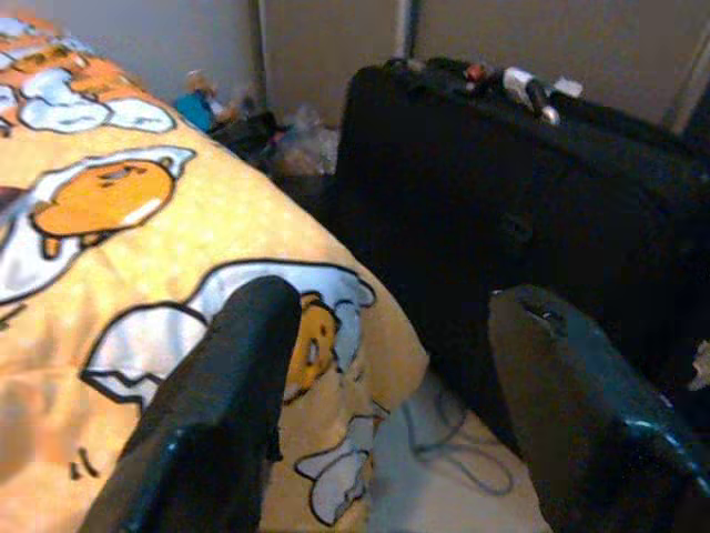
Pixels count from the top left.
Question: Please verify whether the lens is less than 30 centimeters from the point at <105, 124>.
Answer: nope

